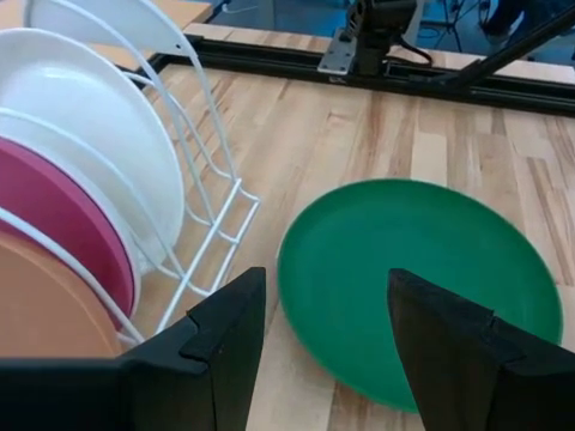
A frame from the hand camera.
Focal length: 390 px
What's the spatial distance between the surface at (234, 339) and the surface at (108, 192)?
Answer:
roughly 26.6 centimetres
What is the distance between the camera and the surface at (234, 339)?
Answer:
roughly 7.1 centimetres
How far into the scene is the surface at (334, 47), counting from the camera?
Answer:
roughly 70.2 centimetres
